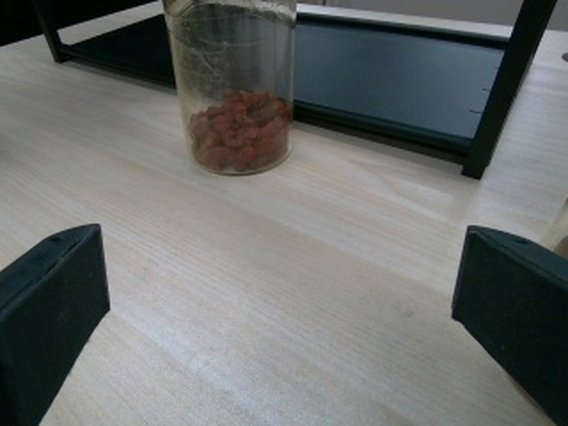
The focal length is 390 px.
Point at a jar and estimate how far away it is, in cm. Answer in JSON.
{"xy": [229, 34], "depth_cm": 17.9}
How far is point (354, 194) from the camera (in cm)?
20.3
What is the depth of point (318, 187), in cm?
21.0
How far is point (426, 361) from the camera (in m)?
0.13
